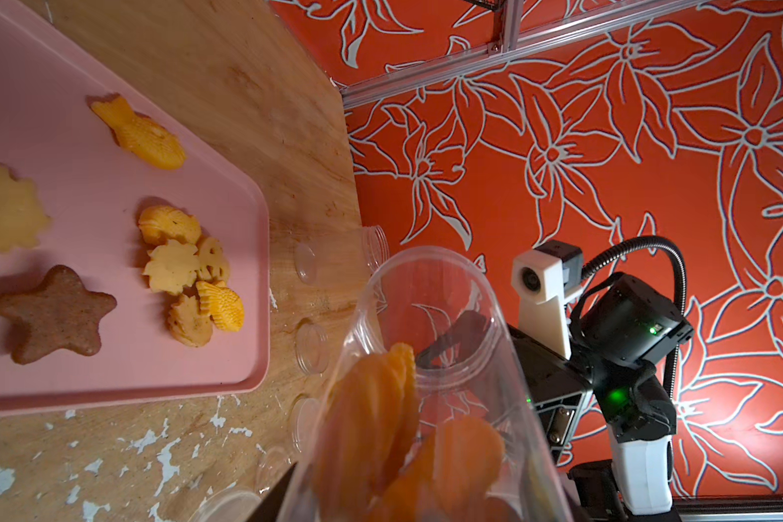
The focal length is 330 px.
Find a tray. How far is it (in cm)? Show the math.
Pixel: (76, 164)
Edge pixels: (99, 63), (99, 404)
Span in pixels = 404 − 63 = 341 px
Actual span ≈ 22.5 cm
Distance = focal length × actual span / span in pixels = 330 × 22.5 / 341 = 21.8 cm
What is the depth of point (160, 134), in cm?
27.2
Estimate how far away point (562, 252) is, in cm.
27.4
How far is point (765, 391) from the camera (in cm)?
70.7
